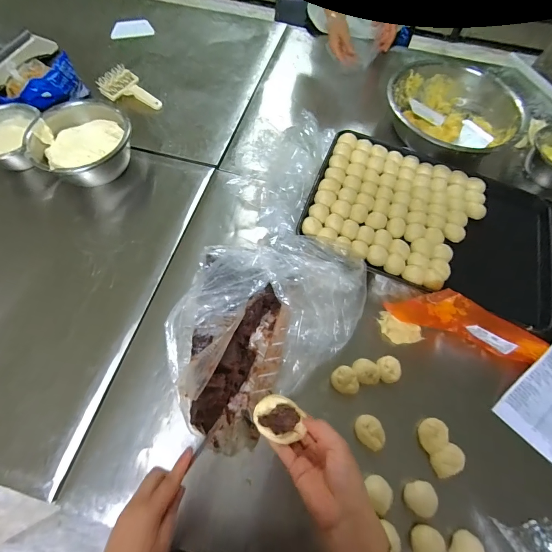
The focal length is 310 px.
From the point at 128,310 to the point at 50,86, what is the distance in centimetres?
73.3

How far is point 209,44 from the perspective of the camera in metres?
1.140

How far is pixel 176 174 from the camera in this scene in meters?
0.881

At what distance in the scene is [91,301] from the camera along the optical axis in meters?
0.695

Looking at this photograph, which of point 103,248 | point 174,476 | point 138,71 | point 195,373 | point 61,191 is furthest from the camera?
point 138,71

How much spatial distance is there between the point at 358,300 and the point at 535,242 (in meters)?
0.515

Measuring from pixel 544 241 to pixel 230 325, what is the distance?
0.798 metres

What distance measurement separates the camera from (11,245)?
772mm

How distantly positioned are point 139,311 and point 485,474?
2.639 ft

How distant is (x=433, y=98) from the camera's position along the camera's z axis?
1018 millimetres

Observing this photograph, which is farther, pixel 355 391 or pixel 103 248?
pixel 103 248

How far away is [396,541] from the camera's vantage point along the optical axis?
0.511 metres

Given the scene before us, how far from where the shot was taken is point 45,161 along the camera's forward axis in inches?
32.42

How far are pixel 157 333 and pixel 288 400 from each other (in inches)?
14.27

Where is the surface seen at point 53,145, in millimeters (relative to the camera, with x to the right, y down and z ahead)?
(-599, -352, 841)

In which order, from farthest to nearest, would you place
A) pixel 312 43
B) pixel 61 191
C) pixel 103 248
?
pixel 312 43, pixel 61 191, pixel 103 248

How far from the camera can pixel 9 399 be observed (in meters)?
0.596

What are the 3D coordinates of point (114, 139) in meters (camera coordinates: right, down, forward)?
(-0.448, -0.377, 0.865)

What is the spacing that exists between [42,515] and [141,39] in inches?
71.39

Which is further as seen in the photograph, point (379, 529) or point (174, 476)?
point (174, 476)

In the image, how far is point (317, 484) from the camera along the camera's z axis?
1.152 ft

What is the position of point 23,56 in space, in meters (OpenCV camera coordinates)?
(-0.808, -0.700, 0.998)

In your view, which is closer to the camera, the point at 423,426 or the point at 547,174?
the point at 423,426
